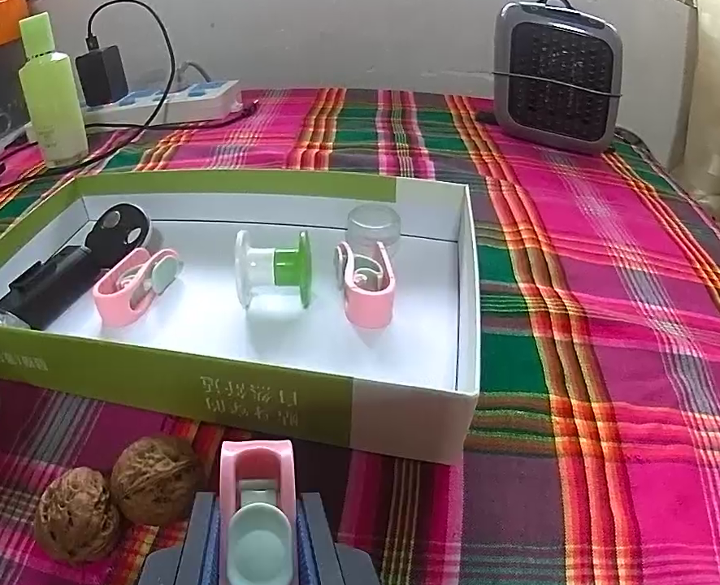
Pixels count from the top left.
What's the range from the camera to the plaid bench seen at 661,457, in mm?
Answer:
166 millimeters
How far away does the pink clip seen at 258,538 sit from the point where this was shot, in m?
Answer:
0.098 meters
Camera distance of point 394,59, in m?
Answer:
0.618 meters
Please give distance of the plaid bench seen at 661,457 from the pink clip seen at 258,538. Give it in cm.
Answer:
16.0 centimeters
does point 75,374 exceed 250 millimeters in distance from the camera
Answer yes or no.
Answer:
no
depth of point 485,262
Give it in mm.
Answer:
266 millimeters
